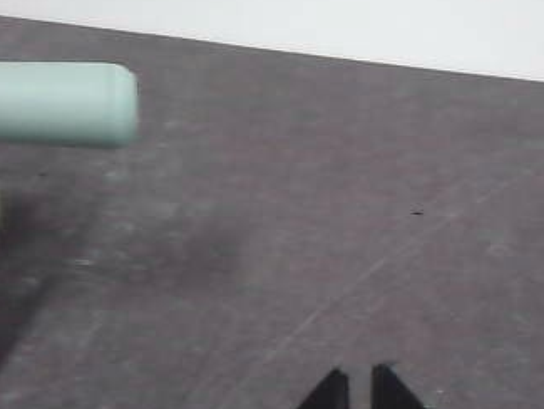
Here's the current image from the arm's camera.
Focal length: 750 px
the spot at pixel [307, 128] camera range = 56.4 cm
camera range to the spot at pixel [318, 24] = 71.0 cm
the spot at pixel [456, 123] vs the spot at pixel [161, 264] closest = The spot at pixel [161, 264]
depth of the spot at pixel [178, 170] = 48.9 cm
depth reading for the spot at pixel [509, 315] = 37.5 cm
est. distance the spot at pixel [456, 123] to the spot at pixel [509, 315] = 26.0 cm
